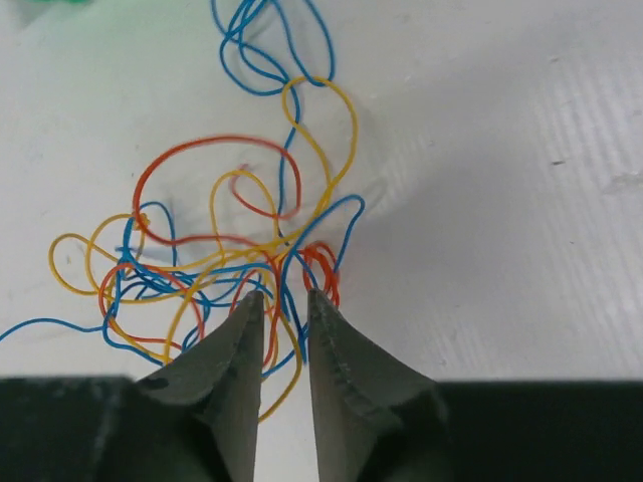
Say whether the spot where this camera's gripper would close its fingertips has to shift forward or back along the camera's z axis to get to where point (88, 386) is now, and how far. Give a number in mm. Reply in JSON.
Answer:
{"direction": "back", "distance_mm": 117}

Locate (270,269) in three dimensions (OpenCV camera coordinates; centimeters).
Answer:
(-2.8, 1.5, 23.2)

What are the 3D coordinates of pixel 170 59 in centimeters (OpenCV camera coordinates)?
(-8.1, -9.7, 22.7)

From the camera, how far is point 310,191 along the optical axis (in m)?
0.215

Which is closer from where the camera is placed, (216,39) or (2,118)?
(216,39)

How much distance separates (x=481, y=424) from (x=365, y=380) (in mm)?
43

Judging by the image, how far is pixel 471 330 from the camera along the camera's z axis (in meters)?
0.202

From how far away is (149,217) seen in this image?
25.4cm

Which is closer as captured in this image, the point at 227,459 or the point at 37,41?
the point at 227,459

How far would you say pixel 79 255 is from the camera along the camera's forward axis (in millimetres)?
283

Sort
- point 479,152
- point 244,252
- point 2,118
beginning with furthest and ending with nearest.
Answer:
1. point 2,118
2. point 244,252
3. point 479,152

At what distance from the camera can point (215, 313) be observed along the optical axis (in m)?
0.252

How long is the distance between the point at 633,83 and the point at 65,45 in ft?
0.941

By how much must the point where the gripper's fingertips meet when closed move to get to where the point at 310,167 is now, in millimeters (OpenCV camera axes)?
(7, -55, 64)

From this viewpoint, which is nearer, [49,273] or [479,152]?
[479,152]

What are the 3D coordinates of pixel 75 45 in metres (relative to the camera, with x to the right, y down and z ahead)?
(-0.147, -0.117, 0.248)

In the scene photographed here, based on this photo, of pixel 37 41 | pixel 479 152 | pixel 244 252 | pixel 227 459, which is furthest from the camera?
pixel 37 41

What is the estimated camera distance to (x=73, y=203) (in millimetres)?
275

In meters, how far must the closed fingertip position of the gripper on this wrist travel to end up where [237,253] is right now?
0.095

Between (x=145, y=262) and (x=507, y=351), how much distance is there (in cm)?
20.7

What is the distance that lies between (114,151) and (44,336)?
0.542 feet

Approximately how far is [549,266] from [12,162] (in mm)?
334

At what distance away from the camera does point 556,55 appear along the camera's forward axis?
0.557 ft

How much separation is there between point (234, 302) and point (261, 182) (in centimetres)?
7.2

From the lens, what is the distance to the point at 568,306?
7.33 inches

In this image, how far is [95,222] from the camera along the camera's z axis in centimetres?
27.1

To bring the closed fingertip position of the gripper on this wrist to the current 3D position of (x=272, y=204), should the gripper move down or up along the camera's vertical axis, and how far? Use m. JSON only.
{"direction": "up", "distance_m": 0.038}
